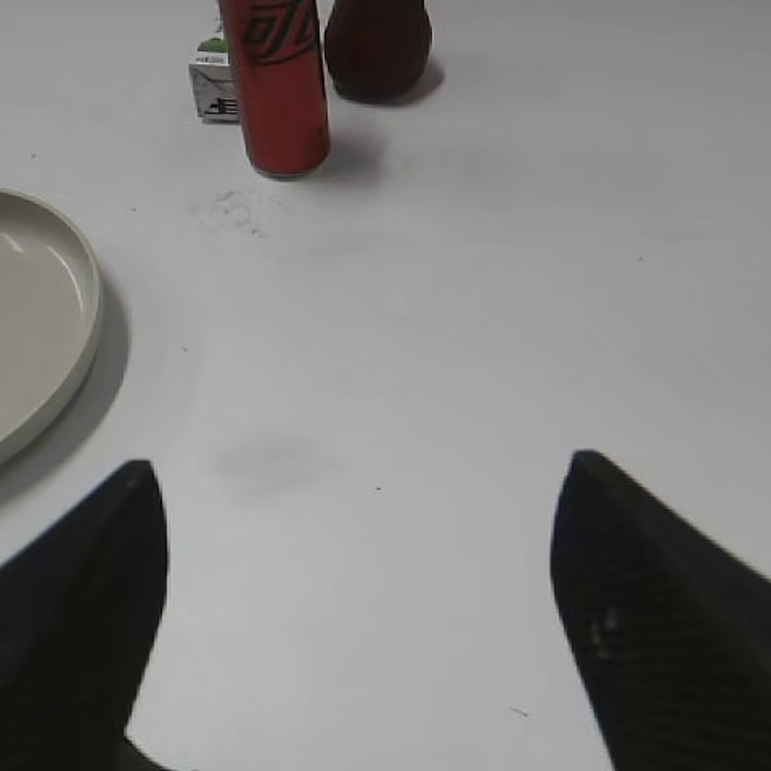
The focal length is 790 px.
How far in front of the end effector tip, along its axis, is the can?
0.359 m along the approach axis.
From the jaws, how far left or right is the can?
0.041 m left.
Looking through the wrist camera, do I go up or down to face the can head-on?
Move the hand up.
